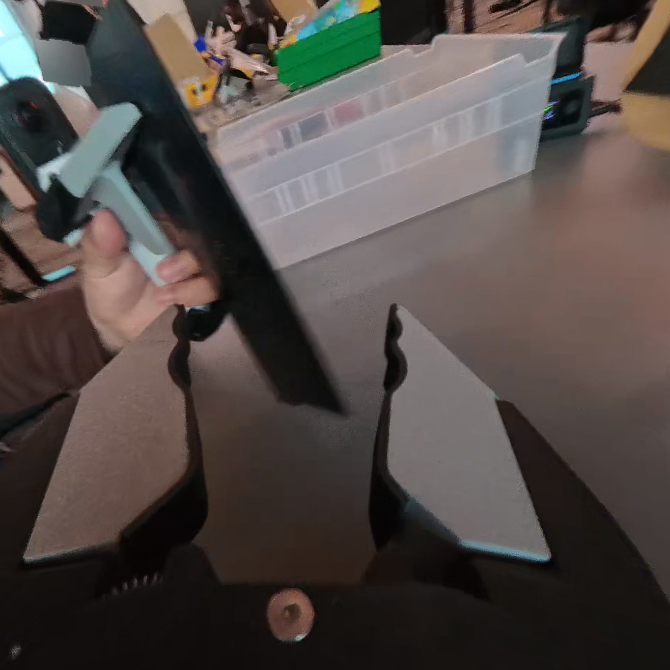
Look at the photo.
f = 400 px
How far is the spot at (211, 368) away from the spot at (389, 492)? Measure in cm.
24.9 cm
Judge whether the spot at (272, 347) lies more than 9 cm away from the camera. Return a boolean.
true
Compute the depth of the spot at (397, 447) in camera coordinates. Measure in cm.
8.0 cm
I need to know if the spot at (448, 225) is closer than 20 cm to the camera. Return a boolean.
false
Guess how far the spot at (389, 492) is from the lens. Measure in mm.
72 mm
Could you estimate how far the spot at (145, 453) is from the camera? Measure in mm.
72 mm
